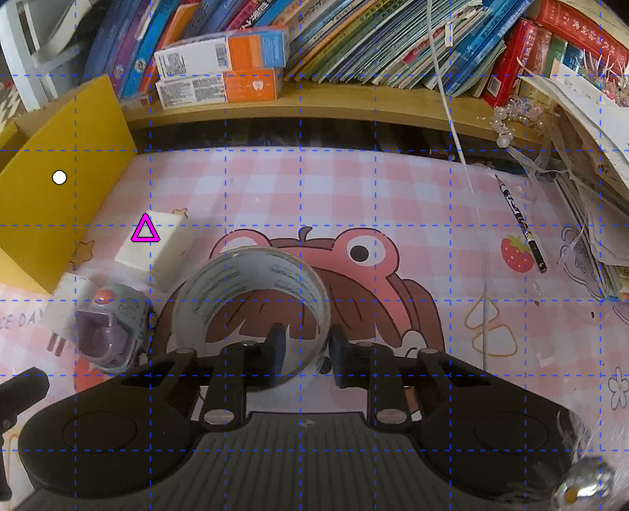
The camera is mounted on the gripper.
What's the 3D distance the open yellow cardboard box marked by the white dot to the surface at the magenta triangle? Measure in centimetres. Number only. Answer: 11.8
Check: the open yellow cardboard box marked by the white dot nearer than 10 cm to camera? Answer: No.
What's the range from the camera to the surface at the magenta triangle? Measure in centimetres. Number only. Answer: 19.9
